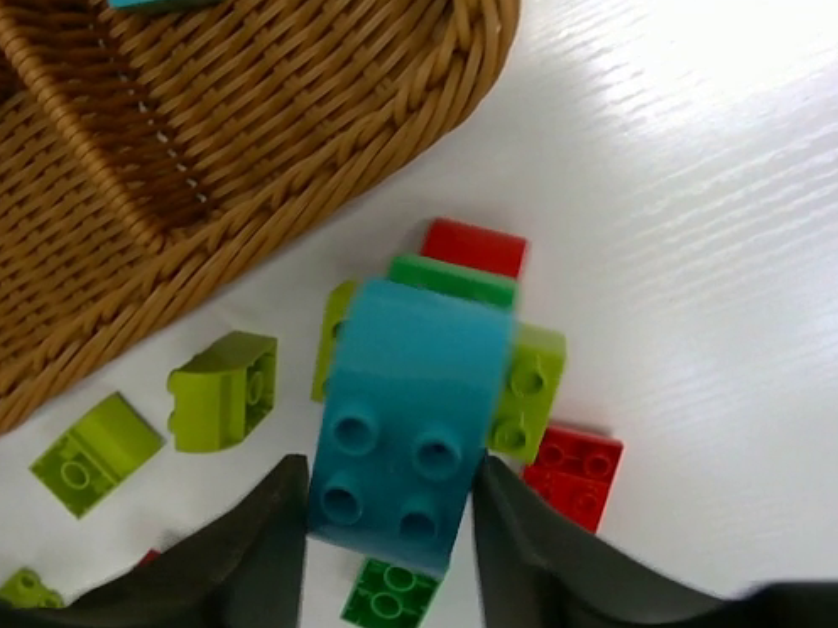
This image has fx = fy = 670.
Along the camera's viewing axis, the cyan lego at pixel (x=399, y=412) is 127 millimeters out.
Moving straight along its axis, the tool tip reaches the level of the wicker tray at pixel (x=272, y=112) after 135 millimeters.
With respect to the fingers, the wicker tray at pixel (x=272, y=112) is located on the left.
To line the gripper up with the cyan lego at pixel (x=399, y=412), it needs to move 2 millimeters right.
